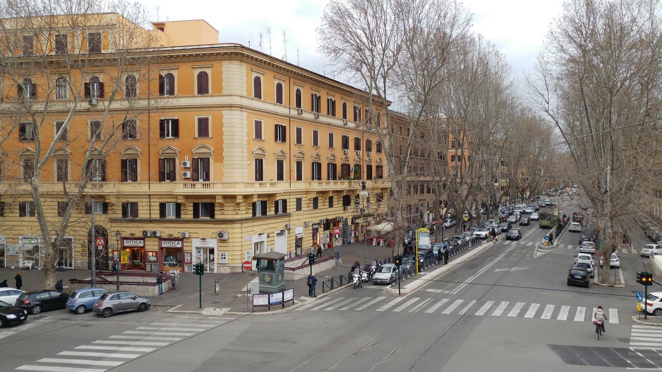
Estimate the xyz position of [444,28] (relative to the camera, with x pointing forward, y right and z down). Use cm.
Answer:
(3772, 936, -1303)

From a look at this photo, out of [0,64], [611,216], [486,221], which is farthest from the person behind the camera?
[486,221]

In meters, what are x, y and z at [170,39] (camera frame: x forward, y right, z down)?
(43.81, -15.38, -14.04)

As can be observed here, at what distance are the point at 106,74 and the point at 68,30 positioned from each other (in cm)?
766

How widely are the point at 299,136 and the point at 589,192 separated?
25.6 meters

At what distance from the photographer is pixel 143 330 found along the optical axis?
21078 mm

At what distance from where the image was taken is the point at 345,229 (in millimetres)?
54000

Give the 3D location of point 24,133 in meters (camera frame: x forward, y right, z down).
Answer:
(38.91, -26.11, -4.47)

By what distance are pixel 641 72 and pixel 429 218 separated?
43610 mm

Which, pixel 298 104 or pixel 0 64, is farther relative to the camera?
pixel 298 104

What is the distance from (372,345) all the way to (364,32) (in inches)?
1021

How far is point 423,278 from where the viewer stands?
34.0 metres

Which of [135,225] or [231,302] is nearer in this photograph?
[231,302]

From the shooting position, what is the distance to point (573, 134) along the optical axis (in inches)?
2127

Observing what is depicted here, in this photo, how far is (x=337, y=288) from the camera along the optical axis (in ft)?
103

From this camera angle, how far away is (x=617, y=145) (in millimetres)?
35406

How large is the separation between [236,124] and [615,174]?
2896 cm

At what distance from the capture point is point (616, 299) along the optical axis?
92.4 ft

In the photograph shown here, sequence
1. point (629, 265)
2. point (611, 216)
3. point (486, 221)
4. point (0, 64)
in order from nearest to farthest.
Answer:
1. point (0, 64)
2. point (611, 216)
3. point (629, 265)
4. point (486, 221)

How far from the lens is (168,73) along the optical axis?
37156 millimetres

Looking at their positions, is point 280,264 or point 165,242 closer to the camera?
point 280,264

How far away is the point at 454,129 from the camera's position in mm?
51438

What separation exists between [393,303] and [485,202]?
5083 cm
